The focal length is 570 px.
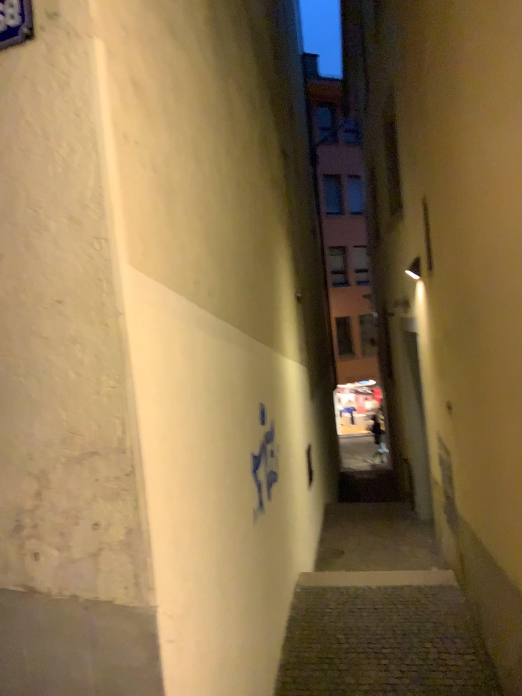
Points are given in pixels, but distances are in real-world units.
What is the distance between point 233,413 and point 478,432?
167 centimetres

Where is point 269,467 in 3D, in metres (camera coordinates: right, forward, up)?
(0.06, 3.71, -0.83)

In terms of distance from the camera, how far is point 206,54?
115 inches

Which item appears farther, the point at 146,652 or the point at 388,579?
the point at 388,579

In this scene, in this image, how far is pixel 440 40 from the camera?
3254 millimetres

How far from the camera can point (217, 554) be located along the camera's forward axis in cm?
242

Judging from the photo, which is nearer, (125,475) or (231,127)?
(125,475)

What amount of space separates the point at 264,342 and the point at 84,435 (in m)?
2.39

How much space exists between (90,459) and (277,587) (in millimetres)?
2332

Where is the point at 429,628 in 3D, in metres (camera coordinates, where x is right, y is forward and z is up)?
(1.21, 4.08, -2.05)

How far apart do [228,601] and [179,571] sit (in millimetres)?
767

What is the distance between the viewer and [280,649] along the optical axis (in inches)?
152

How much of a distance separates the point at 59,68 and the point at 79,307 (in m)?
0.70

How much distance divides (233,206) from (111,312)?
1816 mm

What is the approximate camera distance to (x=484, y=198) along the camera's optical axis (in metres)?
2.73

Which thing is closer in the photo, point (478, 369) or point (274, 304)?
point (478, 369)

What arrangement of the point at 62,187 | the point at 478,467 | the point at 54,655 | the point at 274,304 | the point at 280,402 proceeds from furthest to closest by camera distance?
the point at 274,304 → the point at 280,402 → the point at 478,467 → the point at 54,655 → the point at 62,187

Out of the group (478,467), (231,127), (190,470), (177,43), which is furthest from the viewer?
(478,467)

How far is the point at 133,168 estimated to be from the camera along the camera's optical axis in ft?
5.94

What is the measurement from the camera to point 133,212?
1777mm

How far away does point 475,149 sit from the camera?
104 inches

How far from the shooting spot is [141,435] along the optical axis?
1.70 metres

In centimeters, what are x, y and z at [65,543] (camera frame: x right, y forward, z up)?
(-62, 182, -65)
